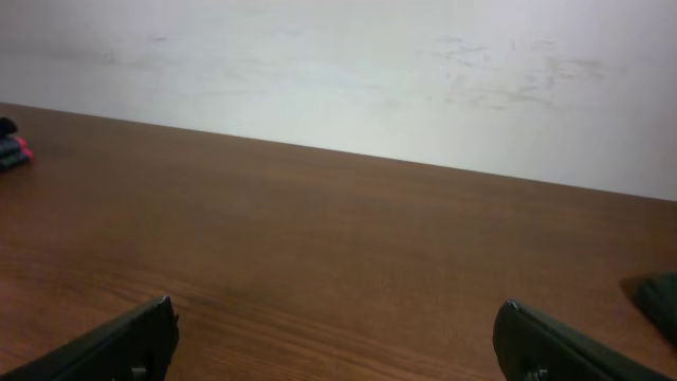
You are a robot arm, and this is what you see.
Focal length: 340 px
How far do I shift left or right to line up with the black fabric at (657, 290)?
312 mm to the right.

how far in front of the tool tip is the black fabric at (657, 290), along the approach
About 191 mm, forward only.

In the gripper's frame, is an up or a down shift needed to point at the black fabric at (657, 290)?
It's down.

